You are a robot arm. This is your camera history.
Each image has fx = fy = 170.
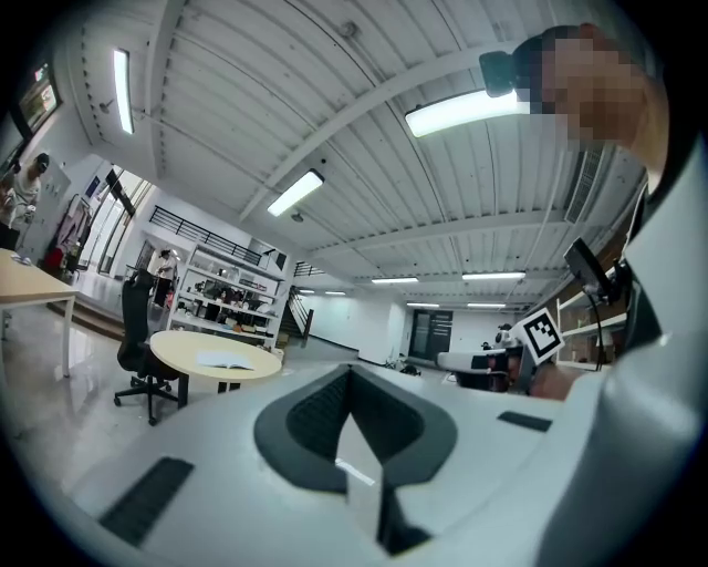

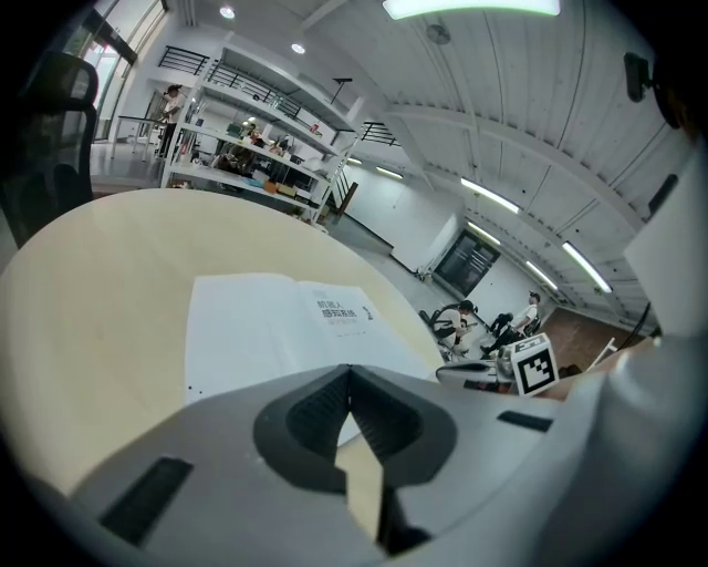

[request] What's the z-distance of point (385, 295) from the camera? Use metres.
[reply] 0.53 m.
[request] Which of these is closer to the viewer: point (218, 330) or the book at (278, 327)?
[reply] Point (218, 330).
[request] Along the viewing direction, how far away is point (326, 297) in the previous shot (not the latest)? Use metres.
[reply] 7.13 m.
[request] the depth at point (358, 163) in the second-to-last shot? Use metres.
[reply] 1.64 m.
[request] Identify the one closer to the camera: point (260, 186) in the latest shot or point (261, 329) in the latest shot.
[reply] Point (261, 329) in the latest shot.
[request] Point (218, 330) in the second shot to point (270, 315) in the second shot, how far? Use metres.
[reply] 0.08 m.
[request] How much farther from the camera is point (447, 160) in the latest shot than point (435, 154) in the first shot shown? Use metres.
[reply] 1.51 m.
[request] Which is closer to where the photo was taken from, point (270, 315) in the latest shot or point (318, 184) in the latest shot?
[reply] Point (270, 315) in the latest shot.
